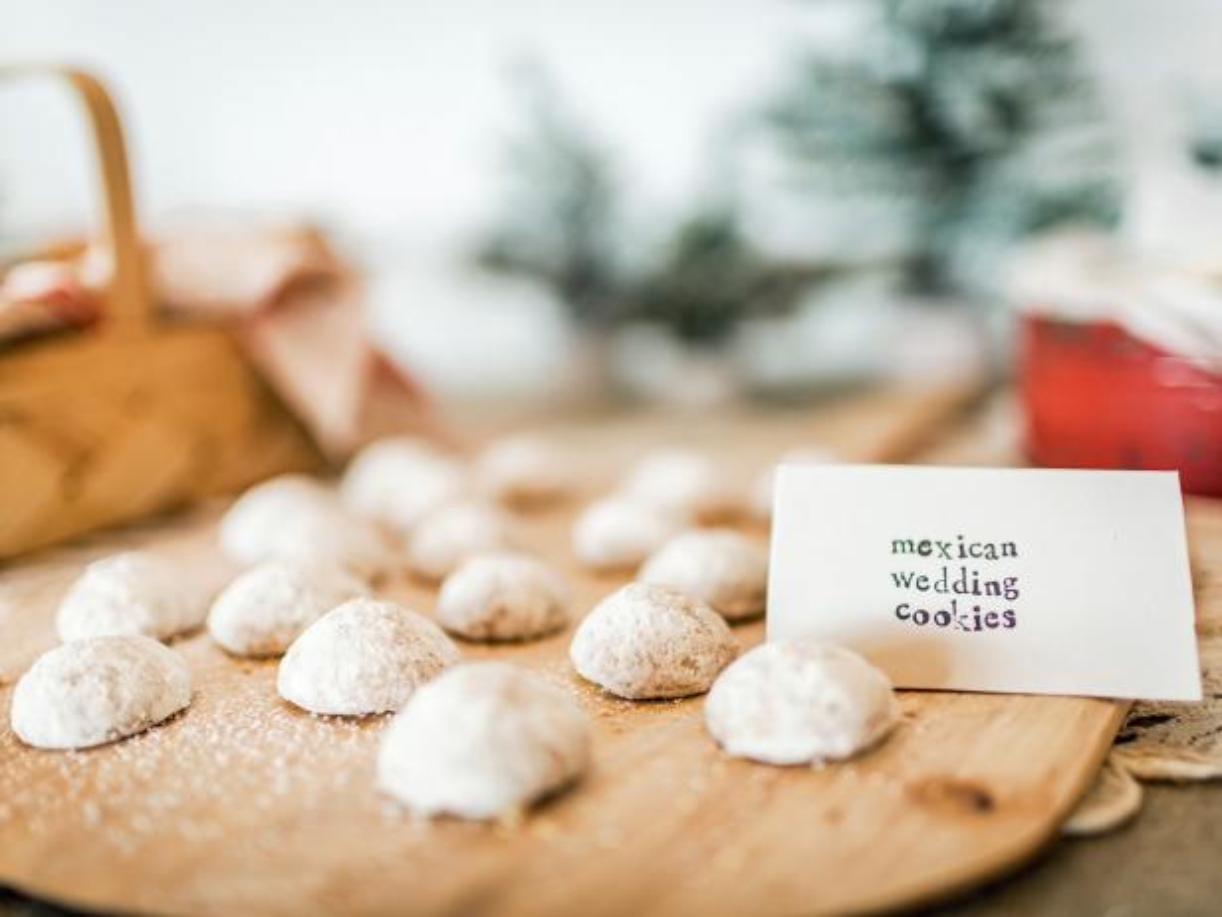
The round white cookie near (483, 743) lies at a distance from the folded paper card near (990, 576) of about 5 inches.
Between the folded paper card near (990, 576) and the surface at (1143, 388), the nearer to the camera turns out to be the folded paper card near (990, 576).
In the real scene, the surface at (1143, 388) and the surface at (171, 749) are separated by 10 inches, point to point.
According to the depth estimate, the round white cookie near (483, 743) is 14 inches from the camera.
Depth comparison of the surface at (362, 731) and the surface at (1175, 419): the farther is the surface at (1175, 419).
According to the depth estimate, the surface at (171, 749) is 15 inches from the camera.
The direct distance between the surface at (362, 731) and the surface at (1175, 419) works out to 9 inches.
